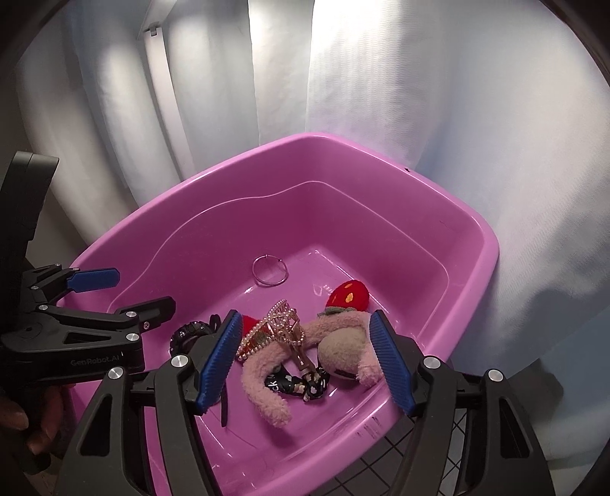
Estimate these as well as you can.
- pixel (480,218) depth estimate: 16 centimeters
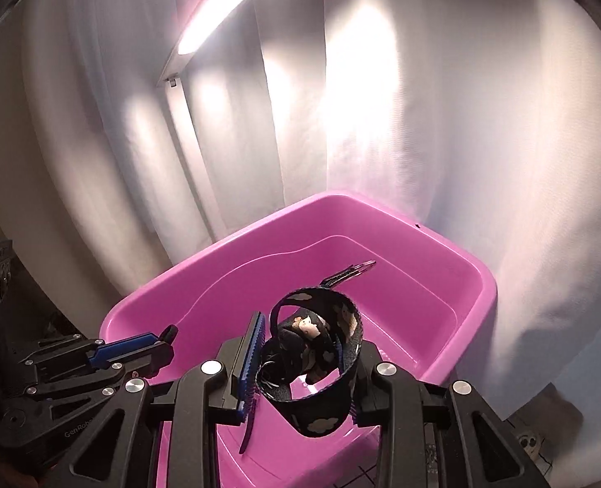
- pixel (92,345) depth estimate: 12 centimeters
